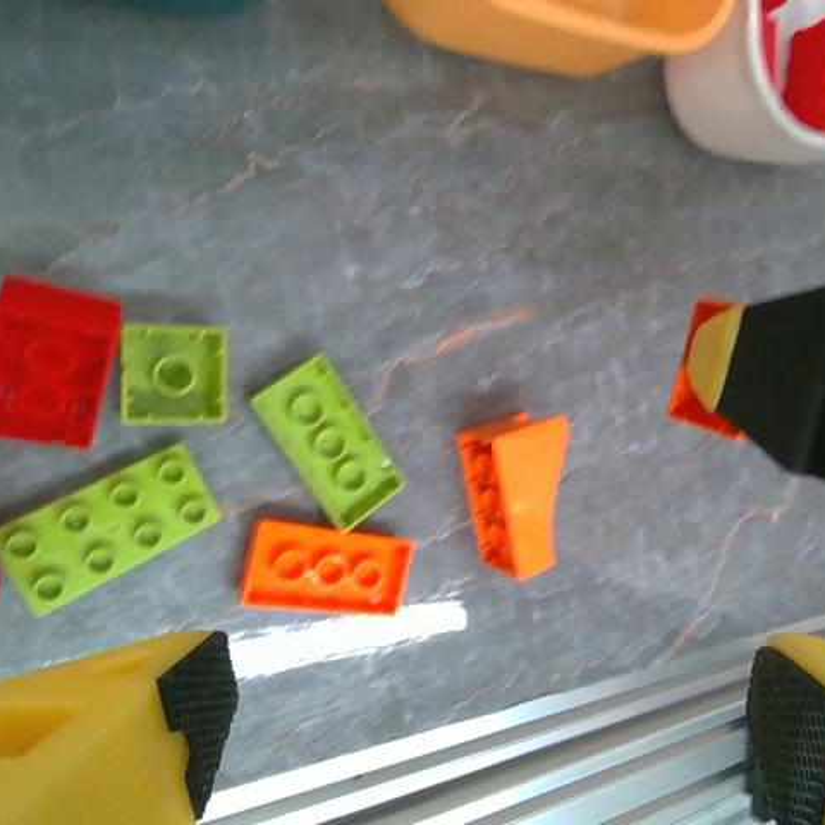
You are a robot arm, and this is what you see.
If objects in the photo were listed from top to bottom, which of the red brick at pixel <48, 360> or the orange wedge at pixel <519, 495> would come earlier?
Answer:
The red brick
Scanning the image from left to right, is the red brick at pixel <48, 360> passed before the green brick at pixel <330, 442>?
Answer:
Yes
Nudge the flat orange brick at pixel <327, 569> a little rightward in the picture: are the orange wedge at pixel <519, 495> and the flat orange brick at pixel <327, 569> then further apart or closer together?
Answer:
Closer together
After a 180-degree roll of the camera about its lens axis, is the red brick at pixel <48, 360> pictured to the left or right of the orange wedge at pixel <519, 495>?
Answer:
Right
